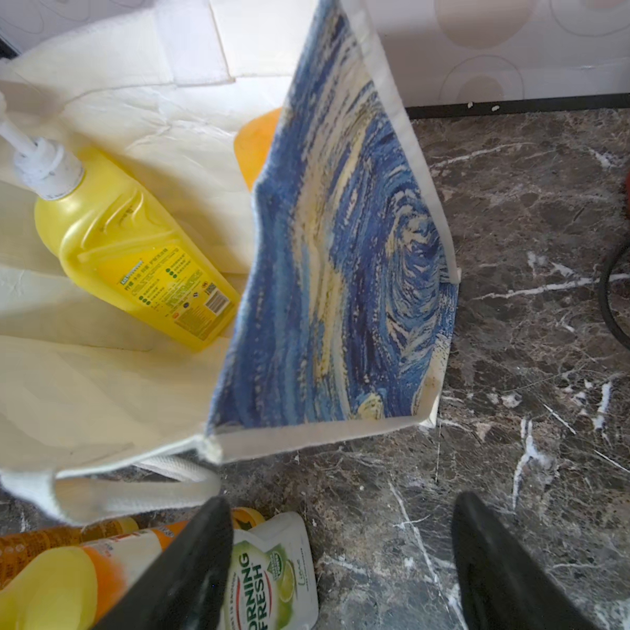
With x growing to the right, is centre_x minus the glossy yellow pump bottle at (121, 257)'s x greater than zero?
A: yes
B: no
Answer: A
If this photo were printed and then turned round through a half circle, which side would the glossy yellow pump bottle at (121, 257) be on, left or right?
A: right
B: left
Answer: A
